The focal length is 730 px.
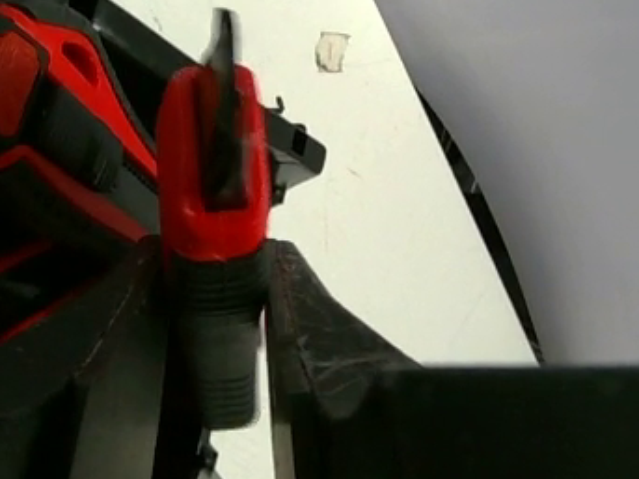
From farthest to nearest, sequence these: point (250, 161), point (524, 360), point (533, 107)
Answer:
point (524, 360) > point (533, 107) > point (250, 161)

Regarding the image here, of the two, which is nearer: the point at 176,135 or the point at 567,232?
the point at 176,135

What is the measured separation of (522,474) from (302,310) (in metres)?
0.071

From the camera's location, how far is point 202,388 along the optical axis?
14.7 centimetres

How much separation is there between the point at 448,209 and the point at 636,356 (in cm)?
34.5

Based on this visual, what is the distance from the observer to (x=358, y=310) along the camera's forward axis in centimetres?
43.3

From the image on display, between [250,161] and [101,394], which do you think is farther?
[250,161]

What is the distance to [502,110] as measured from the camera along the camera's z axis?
49.4cm

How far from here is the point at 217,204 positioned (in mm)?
111

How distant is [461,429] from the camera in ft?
0.113

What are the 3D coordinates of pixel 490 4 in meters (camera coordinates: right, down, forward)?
(0.095, -0.130, 0.407)

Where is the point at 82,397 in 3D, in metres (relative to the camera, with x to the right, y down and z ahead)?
(-0.024, 0.016, 0.074)

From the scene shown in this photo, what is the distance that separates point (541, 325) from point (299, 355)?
0.721 metres

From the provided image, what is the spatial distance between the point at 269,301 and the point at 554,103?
39.0cm

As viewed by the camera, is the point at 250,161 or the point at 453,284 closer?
the point at 250,161

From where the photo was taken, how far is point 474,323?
59.6cm

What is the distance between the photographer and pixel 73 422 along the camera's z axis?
7.1 centimetres

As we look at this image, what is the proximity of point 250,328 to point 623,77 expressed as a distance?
0.367 m

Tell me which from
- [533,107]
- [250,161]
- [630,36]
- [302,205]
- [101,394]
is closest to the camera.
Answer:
[101,394]

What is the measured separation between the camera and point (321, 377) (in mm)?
80

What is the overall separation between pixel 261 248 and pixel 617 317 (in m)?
0.647

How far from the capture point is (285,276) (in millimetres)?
119

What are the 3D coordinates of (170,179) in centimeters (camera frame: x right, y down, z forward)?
(-2.3, -0.9, 11.2)
